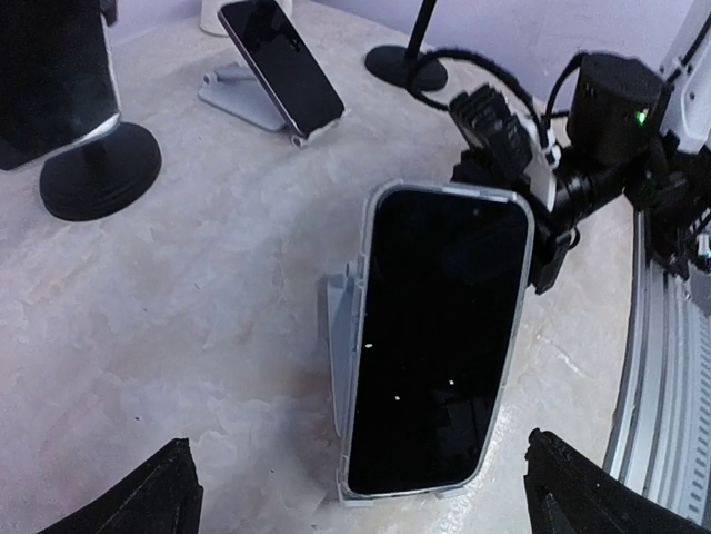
Query: How far does the hand need to go straight ahead to be even with the grey stand @ (230, 88)?
Result: 34.1cm forward.
Query: What translation of the gripper, in its own frame, lands the fingertips on the black stand @ (90, 183)?
Result: Travel 20.7cm to the left, 3.5cm up and 19.4cm forward.
Query: From the wrist camera view, how far is the black phone @ (58, 88) from the fingertips?
Result: Looks like 19.5cm.
Query: I need to line up with the grey stand @ (230, 88). How far sideways?
Result: Looks like 12.8cm to the left.
Query: From the hand camera, give the grey stand @ (230, 88)'s vertical offset from the gripper centerline.
Result: Roughly 9.4cm up.
